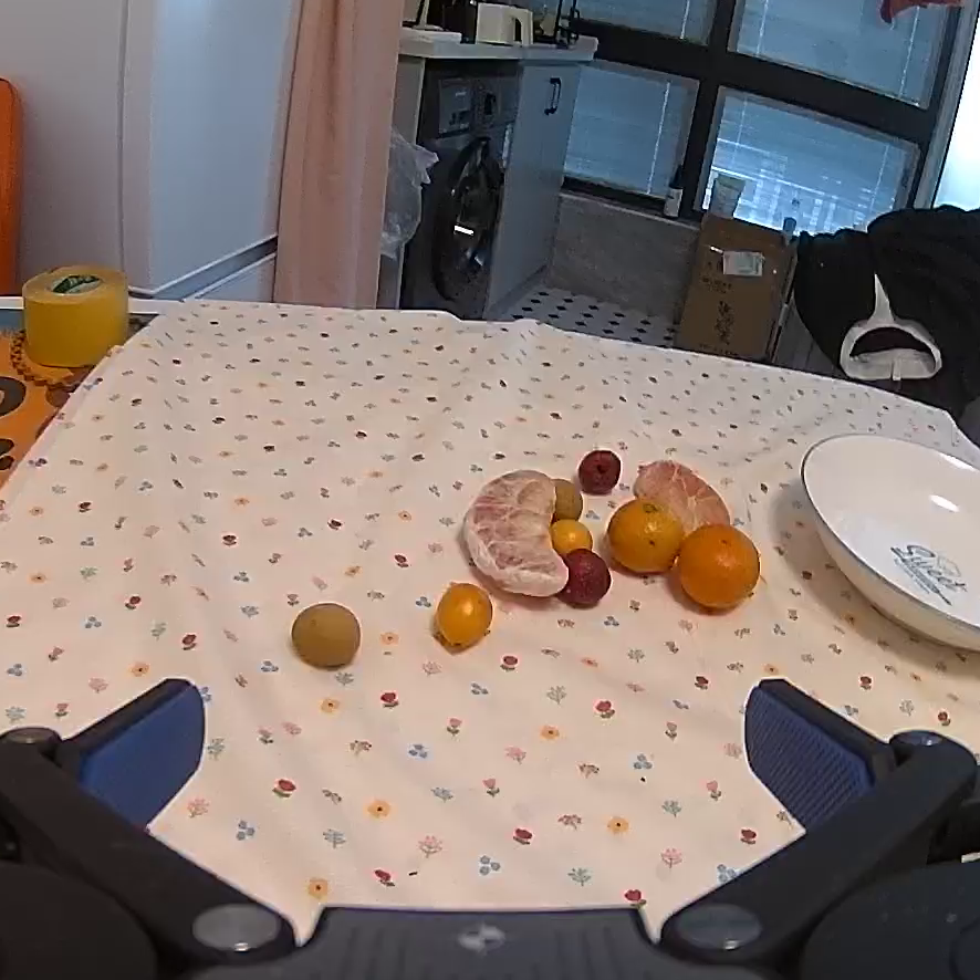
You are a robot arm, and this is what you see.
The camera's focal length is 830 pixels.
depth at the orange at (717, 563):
387mm
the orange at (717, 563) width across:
42mm
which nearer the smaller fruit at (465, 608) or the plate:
the smaller fruit
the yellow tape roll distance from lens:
506mm
